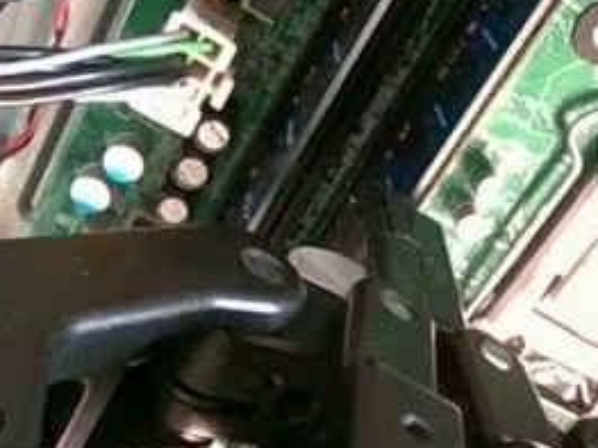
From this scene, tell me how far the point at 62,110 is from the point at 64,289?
99 mm

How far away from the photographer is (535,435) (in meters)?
0.112

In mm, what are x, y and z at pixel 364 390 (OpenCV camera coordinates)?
(7, 18, 97)

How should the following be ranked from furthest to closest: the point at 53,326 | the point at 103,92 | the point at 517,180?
the point at 517,180 → the point at 103,92 → the point at 53,326

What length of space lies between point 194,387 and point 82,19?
0.317 feet

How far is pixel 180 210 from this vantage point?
0.178m

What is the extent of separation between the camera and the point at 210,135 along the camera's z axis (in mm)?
171

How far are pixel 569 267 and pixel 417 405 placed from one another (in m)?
0.101

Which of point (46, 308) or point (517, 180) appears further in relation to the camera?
point (517, 180)

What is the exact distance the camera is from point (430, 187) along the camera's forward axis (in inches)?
6.28

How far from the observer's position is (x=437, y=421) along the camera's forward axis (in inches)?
3.83

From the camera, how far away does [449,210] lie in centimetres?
18.9

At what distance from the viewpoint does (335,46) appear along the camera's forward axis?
0.162 meters

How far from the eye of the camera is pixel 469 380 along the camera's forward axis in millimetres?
121

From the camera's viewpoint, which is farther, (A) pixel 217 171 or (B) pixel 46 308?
(A) pixel 217 171

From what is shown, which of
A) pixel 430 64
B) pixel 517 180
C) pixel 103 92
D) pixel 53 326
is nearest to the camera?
pixel 53 326

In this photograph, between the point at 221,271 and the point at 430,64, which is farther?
the point at 430,64

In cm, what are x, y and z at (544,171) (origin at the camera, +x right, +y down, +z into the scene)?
(5.0, -1.1, 18.5)

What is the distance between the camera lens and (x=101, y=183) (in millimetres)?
179

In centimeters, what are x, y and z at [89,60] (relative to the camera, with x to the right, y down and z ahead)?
(-3.1, -2.4, 13.5)

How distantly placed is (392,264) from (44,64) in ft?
0.191

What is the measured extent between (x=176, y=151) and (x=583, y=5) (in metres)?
0.081
